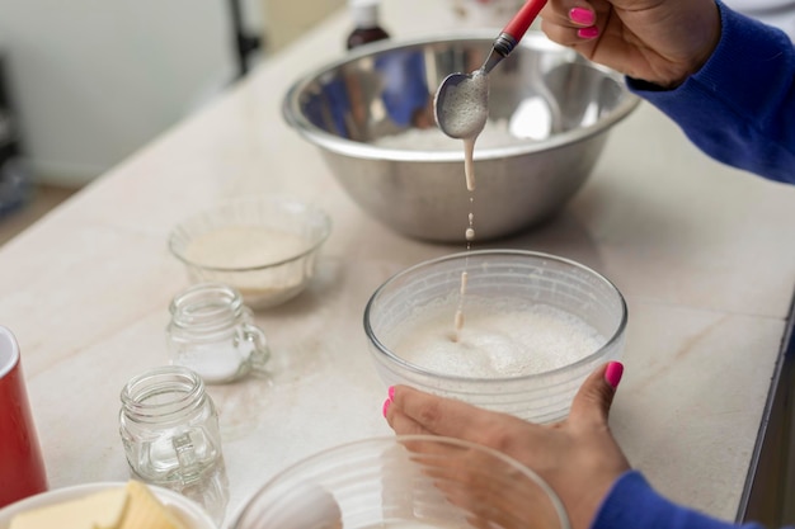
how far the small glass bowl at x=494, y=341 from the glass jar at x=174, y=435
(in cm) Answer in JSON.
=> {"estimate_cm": 19.7}
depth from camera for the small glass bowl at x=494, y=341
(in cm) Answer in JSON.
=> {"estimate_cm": 89.5}
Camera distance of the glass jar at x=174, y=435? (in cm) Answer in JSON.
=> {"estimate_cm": 84.5}
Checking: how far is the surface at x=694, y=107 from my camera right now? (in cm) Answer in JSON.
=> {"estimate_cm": 100.7}
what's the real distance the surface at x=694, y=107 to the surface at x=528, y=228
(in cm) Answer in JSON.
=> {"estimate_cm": 15.3}
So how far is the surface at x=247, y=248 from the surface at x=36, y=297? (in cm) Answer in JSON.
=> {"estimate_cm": 15.3}
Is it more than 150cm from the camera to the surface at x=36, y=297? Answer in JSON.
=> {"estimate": false}
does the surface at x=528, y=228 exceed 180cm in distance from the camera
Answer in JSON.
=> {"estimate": false}
